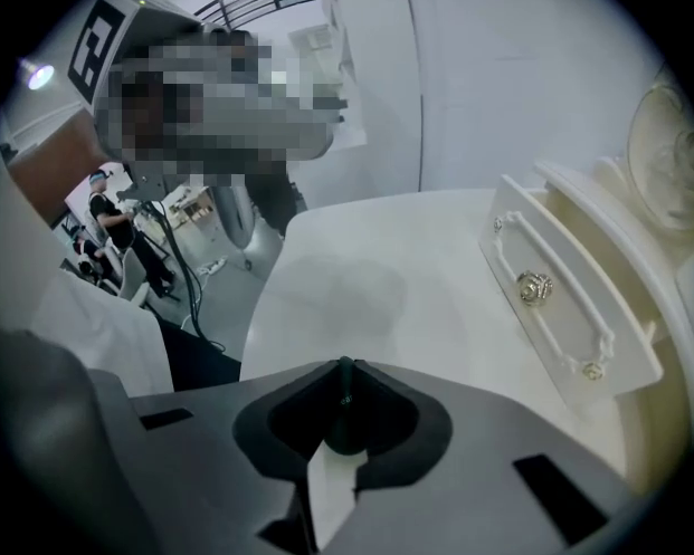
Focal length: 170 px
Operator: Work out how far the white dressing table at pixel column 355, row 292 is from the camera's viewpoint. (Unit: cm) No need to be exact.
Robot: 15 cm
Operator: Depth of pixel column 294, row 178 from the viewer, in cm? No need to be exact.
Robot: 77 cm
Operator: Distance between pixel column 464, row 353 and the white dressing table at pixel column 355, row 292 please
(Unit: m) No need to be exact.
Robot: 0.10 m
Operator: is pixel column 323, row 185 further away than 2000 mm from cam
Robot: no
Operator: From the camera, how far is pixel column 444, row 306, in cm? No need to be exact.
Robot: 12 cm
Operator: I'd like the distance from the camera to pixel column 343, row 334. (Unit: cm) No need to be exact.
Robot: 13 cm
